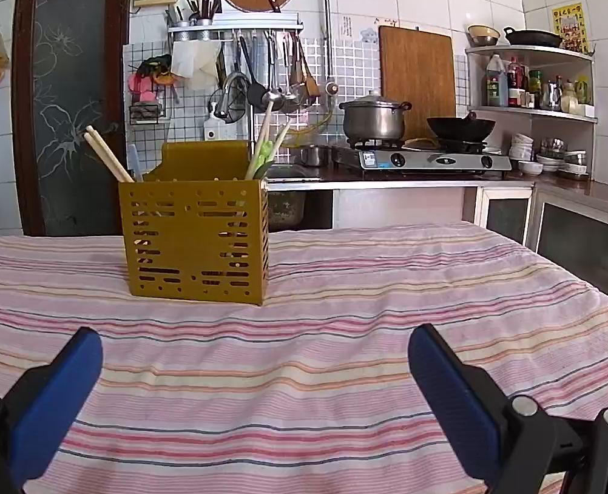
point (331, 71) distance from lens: 1.59 m
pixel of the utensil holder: (195, 238)
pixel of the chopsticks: (108, 155)
